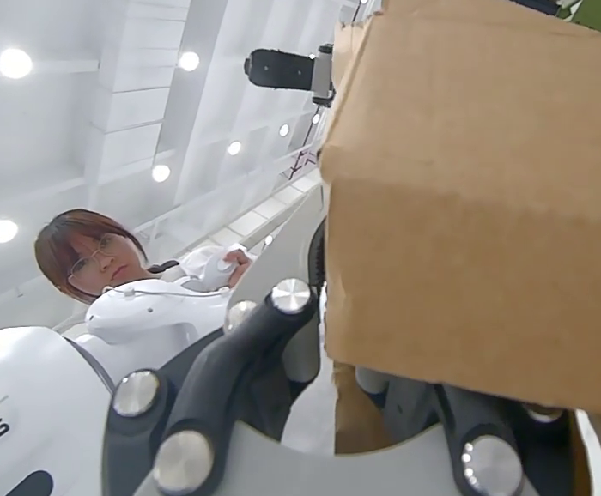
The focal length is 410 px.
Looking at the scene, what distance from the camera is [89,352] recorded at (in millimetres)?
492

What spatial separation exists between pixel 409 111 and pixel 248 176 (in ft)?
20.792

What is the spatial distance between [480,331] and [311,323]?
0.037 metres

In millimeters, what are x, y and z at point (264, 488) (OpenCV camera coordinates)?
(-5, 34, 63)

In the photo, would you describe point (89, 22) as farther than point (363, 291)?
Yes

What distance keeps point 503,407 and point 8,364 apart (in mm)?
448

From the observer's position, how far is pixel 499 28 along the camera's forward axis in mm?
99

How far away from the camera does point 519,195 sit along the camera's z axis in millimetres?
63

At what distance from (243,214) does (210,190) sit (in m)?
0.850

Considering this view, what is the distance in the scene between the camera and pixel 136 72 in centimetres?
397.2

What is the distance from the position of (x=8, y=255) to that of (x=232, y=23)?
3.251 m

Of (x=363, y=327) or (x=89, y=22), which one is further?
(x=89, y=22)

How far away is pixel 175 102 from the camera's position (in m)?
4.670

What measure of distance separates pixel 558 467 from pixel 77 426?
41.3 centimetres

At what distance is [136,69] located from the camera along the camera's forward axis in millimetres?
3953

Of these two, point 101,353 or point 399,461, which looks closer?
point 399,461

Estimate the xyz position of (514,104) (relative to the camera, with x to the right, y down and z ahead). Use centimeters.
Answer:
(4.5, -3.0, 7.8)

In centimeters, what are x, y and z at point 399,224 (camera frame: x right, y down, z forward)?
(1.6, -0.4, 6.8)

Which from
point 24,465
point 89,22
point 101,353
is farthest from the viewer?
point 89,22

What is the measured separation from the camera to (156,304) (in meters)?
0.548

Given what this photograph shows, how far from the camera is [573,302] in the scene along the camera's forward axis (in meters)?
0.062

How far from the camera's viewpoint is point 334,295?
71 mm

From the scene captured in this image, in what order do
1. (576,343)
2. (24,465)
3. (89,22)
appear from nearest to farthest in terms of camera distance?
(576,343)
(24,465)
(89,22)
